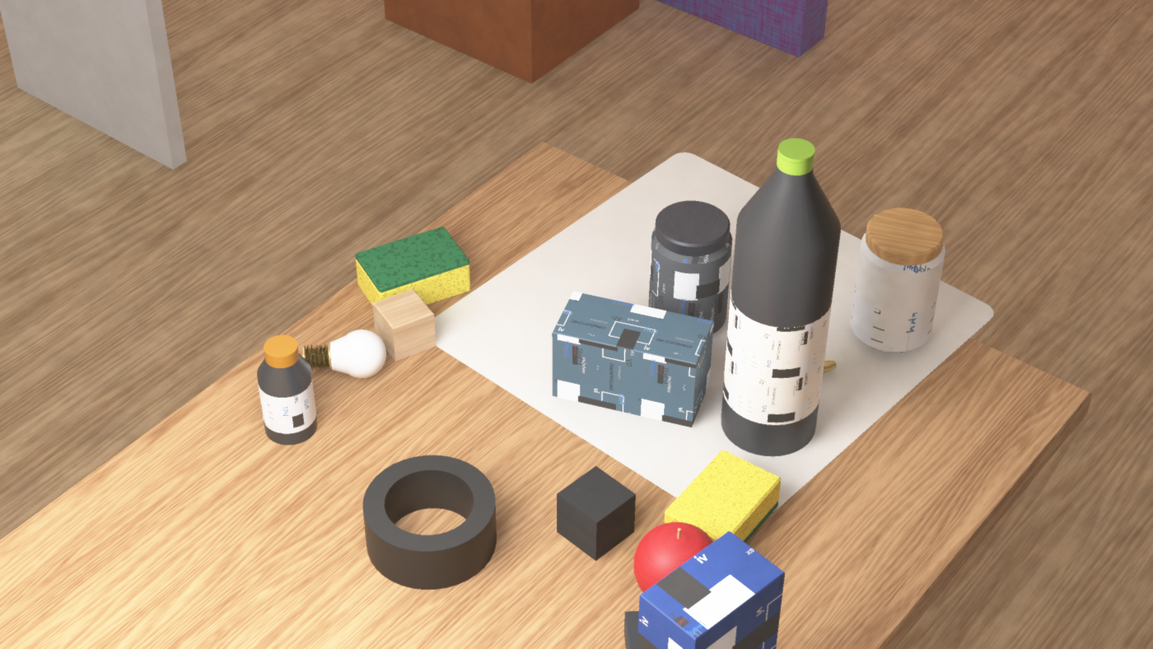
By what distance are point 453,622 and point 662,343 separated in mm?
325

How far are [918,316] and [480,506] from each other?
18.79 inches

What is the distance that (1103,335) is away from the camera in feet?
9.825

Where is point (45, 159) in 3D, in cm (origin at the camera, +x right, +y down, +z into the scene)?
(-94.9, -29.5, 333.5)

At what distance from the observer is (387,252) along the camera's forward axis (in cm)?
185.2

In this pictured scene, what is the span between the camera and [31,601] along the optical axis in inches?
61.45

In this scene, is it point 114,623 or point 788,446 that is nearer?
point 114,623

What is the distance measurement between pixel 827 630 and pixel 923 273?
375 millimetres

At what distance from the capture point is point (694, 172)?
6.639ft

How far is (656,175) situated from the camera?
202.0 cm

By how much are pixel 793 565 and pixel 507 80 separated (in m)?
2.077

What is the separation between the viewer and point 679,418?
1720 millimetres

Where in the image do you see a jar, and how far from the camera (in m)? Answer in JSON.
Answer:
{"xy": [898, 280], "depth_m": 1.739}

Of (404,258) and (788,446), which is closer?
(788,446)

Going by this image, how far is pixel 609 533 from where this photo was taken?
5.228 ft

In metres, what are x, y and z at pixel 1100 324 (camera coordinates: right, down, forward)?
(0.847, 0.001, 3.014)

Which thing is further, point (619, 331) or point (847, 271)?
point (847, 271)

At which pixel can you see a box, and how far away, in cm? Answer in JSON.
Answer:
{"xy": [632, 358], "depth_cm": 169.1}

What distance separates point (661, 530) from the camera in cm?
154.0
